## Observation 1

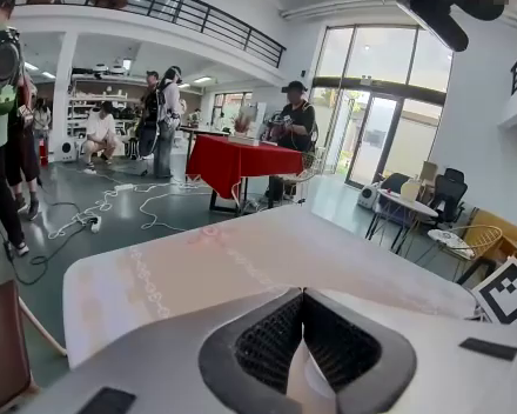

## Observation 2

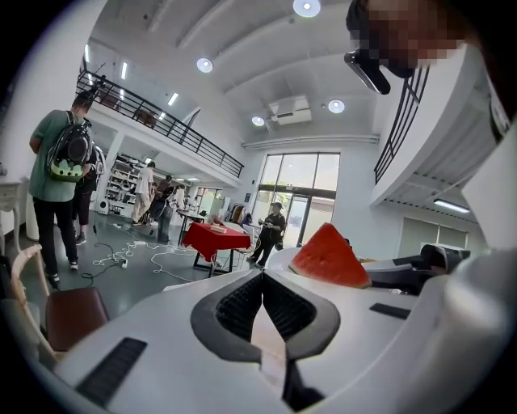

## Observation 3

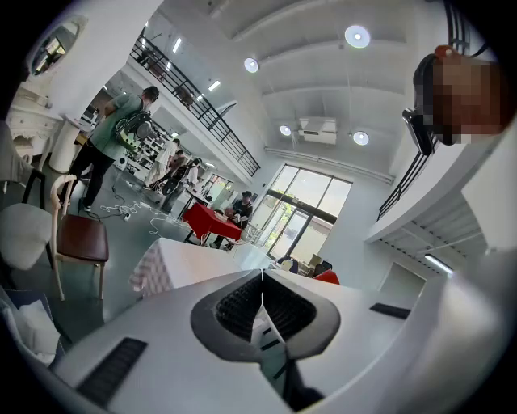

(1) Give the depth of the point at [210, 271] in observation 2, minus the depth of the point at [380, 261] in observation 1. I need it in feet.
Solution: 4.1 feet
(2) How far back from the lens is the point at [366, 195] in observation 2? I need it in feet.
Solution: 10.6 feet
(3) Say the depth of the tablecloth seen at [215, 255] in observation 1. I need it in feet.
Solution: 1.1 feet
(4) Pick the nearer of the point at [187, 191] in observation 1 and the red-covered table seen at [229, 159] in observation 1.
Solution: The red-covered table seen at [229, 159] in observation 1
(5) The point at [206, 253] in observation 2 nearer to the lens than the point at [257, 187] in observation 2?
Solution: Yes
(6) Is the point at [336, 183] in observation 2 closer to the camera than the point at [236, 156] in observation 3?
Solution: Yes
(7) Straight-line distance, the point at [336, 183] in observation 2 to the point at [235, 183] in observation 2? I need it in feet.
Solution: 14.6 feet
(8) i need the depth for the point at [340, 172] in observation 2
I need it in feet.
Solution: 12.7 feet
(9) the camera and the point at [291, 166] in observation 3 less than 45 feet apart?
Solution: Yes
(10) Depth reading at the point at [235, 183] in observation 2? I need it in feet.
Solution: 19.1 feet
